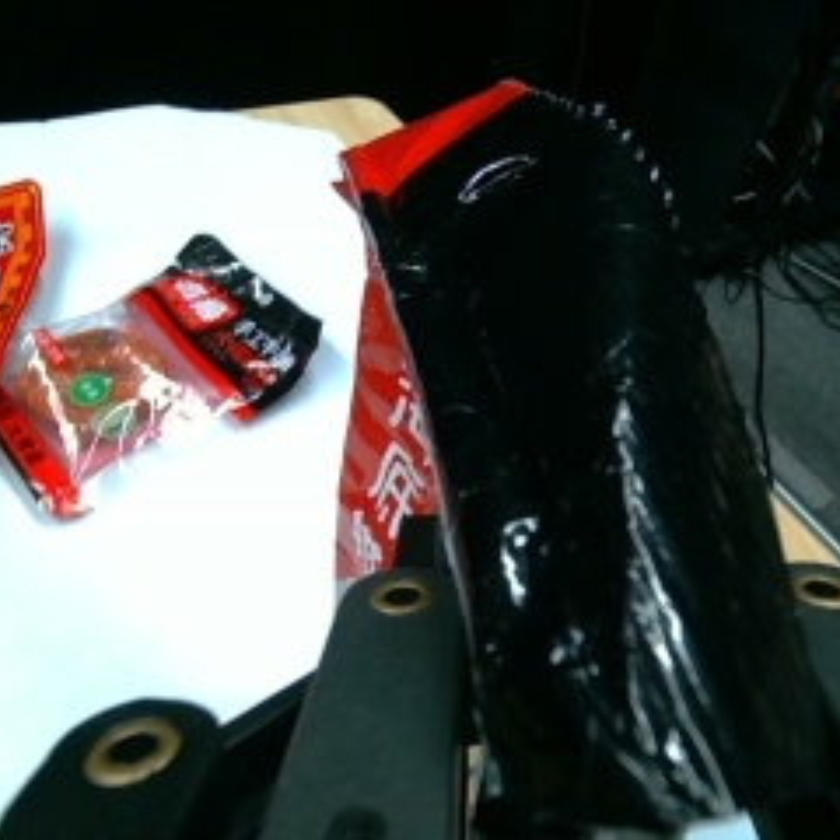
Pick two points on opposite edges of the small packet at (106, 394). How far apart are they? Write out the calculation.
True size ≈ 15.0 cm
Edges: (7, 450), (282, 295)
Apparent size = √((282 - 7)² + (450 - 295)²) = 316 px
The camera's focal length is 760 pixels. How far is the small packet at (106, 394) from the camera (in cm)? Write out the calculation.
Depth = focal length · true size / apparent size = 760 · 15.0 / 316 = 36.1 cm
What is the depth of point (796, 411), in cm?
149.4
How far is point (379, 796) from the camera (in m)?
0.056
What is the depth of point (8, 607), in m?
0.291
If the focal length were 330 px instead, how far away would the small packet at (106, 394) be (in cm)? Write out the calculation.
Depth = focal length · true size / apparent size = 330 · 15.0 / 316 = 15.7 cm
